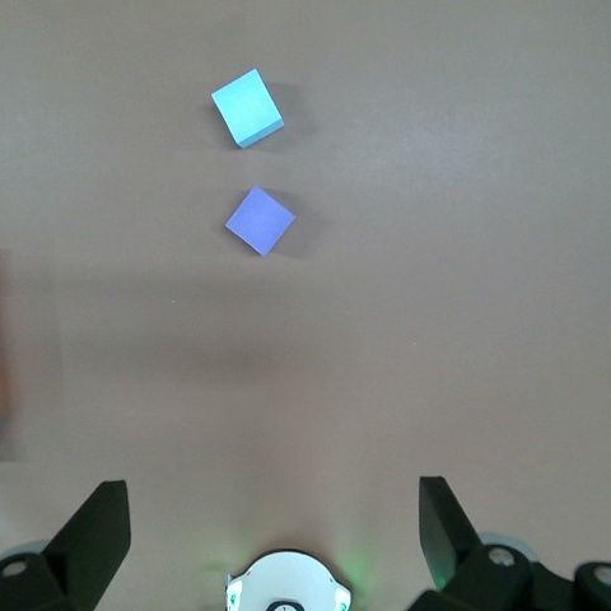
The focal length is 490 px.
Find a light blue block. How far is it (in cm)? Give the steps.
Position in the image: (246, 105)
Endpoints: (226, 121), (270, 97)
Size in the image = sqrt((270 - 226)^2 + (121 - 97)^2) = 50 px
Actual size ≈ 5.7 cm
Distance from the camera = focal length * actual size / size in the image = 490 * 5.7 / 50 = 55.9 cm
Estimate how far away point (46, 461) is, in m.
0.72
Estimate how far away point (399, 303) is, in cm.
65.8
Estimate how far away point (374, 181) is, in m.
0.62
